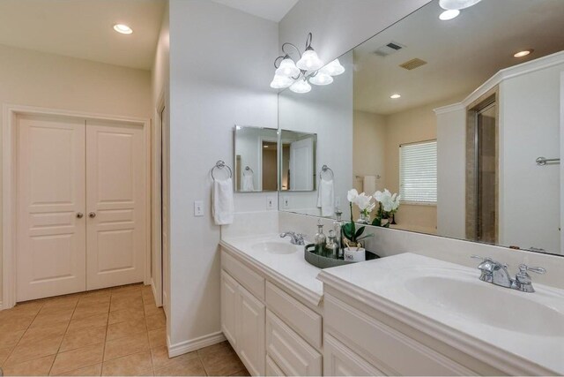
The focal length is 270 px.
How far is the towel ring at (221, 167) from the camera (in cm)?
211.3
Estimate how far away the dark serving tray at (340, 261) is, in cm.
138.2
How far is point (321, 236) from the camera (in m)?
1.546
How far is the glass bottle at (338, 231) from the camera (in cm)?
147.5
